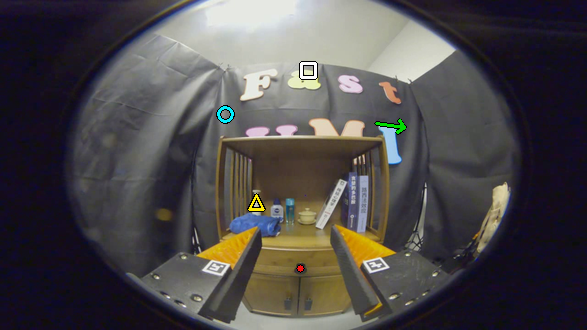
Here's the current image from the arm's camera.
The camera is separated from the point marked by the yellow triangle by 66.8cm.
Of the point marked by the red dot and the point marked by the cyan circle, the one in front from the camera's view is the point marked by the red dot.
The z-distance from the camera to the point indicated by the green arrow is 89.0cm.
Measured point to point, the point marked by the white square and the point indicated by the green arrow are 92.7cm apart.
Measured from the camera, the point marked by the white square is 96.2cm away.
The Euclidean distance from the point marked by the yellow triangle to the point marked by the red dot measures 40.5cm.
